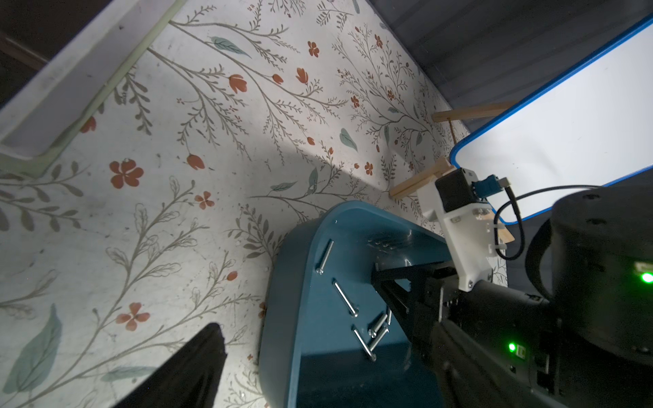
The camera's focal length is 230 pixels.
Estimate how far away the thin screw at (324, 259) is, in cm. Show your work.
Actual span ≈ 3.3 cm
Opposite edges: (318, 274), (333, 241)
Apparent span = √((333 − 318)² + (274 − 241)²) = 36 px
Distance from the camera = focal length × actual span / apparent span = 230 × 3.3 / 36 = 21.1 cm
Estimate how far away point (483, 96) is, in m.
0.505
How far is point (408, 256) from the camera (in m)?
0.298
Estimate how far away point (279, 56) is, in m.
0.218
